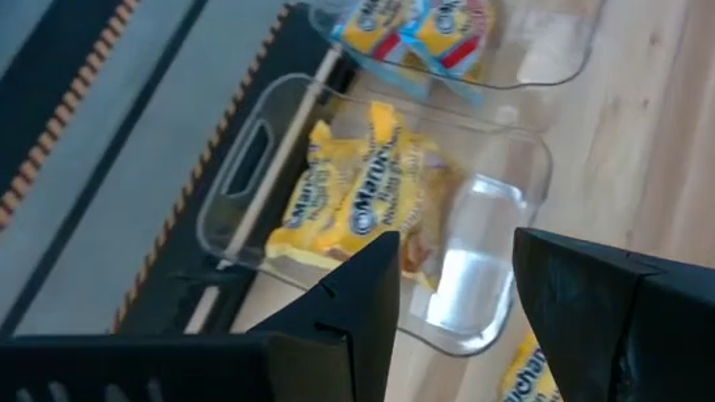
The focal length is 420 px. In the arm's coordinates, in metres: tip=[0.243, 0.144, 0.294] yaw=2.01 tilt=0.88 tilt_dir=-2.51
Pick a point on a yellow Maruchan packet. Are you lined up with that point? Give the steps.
Yellow Maruchan packet: at (530, 386)
Spot straight below the gripper: (507, 360)
Offset right in the picture ≈ 0.017 m
Offset up in the picture ≈ -0.021 m
Picture right, in the arm's axes = (cos(yaw), sin(yaw)) = (cos(2.01), sin(2.01)) = (-0.425, 0.905)
Picture up, in the arm's axes = (-sin(yaw), cos(yaw)) = (-0.905, -0.425)
Move = offset right × picture right + offset up × picture up = 0.017 × (-0.425, 0.905) + (-0.021) × (-0.905, -0.425) = (0.012, 0.024) m
New position = tip + move = (0.243, 0.144) + (0.012, 0.024) = (0.255, 0.168) m
Length of the move = √(0.012² + 0.024²) = 0.027 m
Lined up (within 0.02 m)? 0.027 ≥ 0.02, so no
